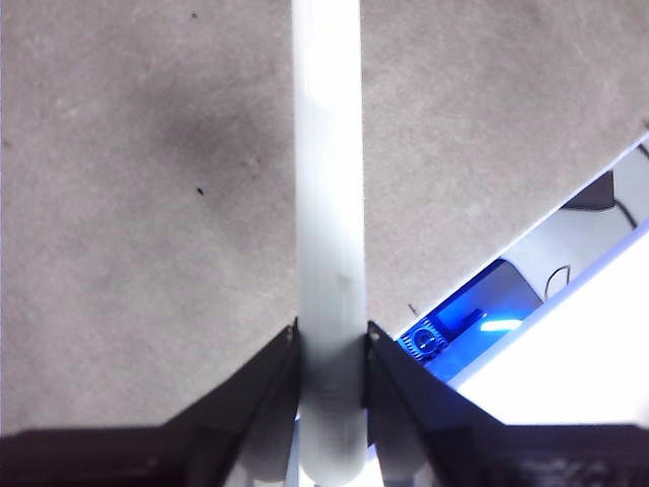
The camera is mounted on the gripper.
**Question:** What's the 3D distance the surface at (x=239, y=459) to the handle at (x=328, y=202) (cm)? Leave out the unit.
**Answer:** 6.1

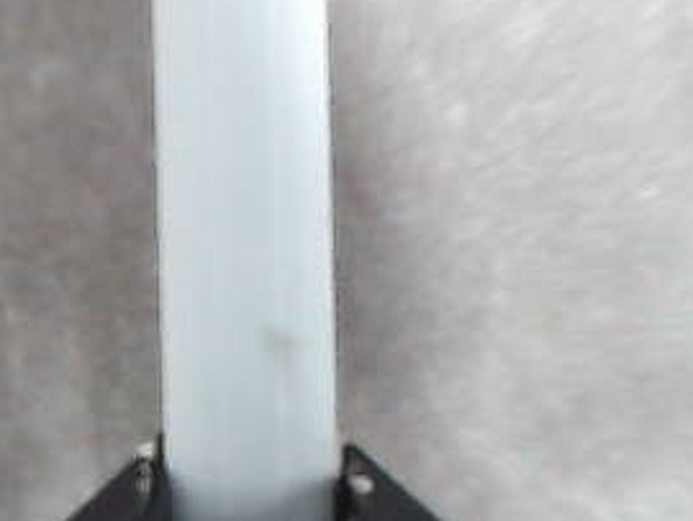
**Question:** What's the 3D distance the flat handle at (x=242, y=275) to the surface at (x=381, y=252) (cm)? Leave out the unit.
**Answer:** 8.0

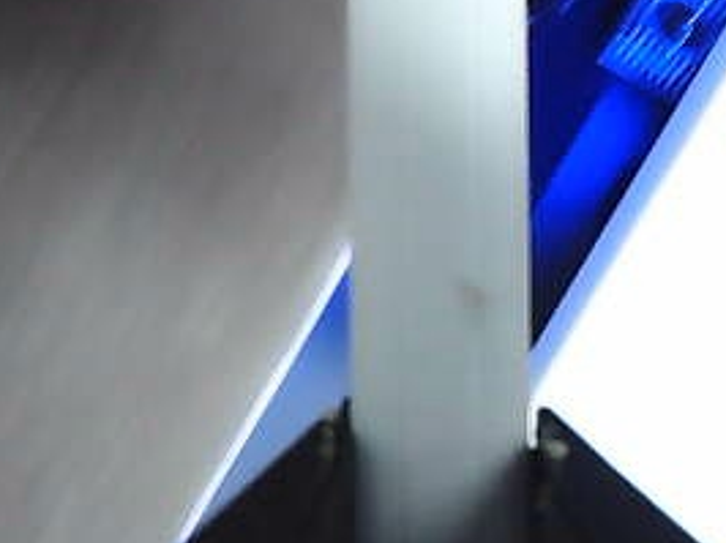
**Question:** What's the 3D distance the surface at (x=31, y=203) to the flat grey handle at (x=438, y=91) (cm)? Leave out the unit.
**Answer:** 16.0

